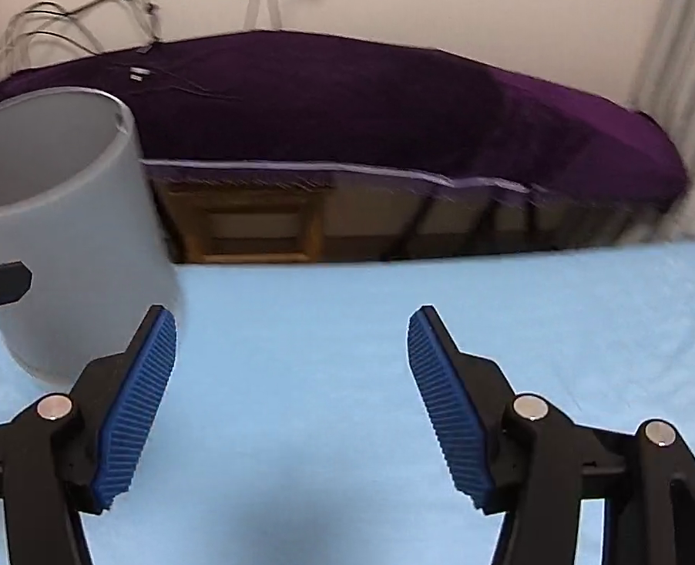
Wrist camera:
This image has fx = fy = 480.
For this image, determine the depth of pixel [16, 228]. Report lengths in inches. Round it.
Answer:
12 inches
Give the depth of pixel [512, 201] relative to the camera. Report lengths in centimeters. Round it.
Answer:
86 centimeters
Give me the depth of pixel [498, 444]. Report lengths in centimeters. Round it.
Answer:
8 centimeters
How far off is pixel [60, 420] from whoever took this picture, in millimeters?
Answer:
71 millimeters
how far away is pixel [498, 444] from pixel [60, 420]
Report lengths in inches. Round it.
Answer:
3 inches
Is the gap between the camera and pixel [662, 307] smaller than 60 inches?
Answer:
yes
